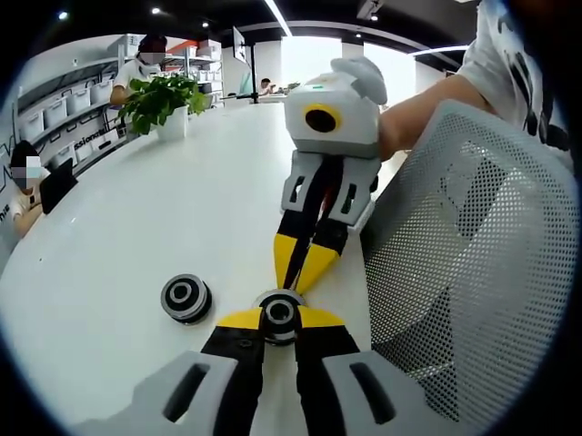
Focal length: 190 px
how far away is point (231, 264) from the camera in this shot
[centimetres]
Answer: Maybe 17.7 centimetres.
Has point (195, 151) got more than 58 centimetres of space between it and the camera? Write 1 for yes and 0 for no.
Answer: 0
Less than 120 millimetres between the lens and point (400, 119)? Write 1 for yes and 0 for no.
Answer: 0
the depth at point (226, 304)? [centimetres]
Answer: It's roughly 14.4 centimetres from the lens.
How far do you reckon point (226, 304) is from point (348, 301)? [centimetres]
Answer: About 10.2 centimetres.
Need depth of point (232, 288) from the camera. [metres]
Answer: Around 0.157 metres.
